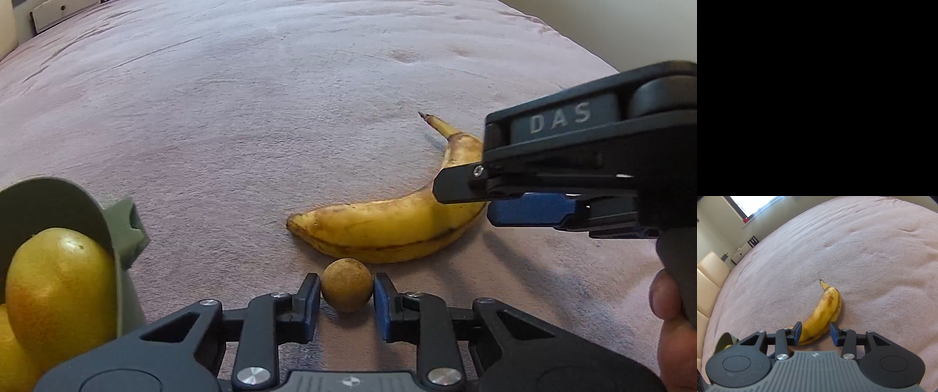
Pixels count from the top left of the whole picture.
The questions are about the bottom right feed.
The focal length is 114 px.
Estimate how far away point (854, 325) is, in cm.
16.8
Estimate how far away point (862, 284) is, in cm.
19.8
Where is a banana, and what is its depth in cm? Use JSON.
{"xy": [823, 315], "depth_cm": 17.2}
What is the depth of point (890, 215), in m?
0.289
